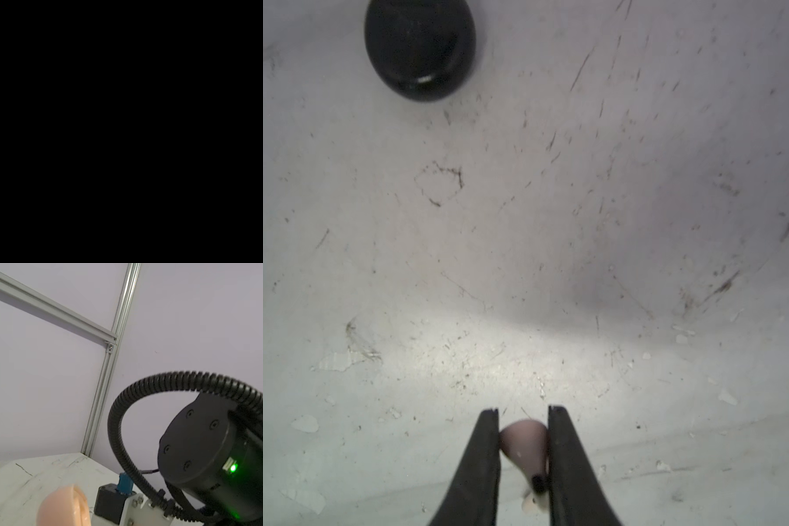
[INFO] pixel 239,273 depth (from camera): 765 millimetres
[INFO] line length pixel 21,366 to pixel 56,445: 281 millimetres
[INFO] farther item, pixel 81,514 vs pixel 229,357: pixel 229,357
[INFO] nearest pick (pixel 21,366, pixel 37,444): pixel 21,366
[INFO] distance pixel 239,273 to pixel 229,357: 209 millimetres
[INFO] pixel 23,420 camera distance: 709 millimetres
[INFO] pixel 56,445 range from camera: 836 millimetres
